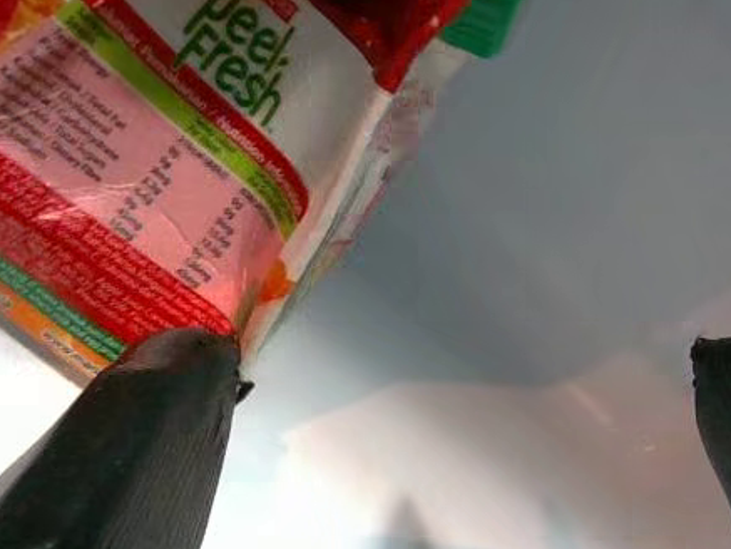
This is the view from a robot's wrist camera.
sensor-to-spot at pixel (221,221) distance: 10.6 centimeters
depth at the packet at pixel (136,146): 10.1 centimeters
farther object (the spot at pixel (547,389) | the spot at pixel (194,210)): the spot at pixel (547,389)
camera depth of the spot at pixel (149,146): 10.2 centimeters
closer to camera (the spot at pixel (587,526) vs the spot at pixel (275,79)): the spot at pixel (275,79)
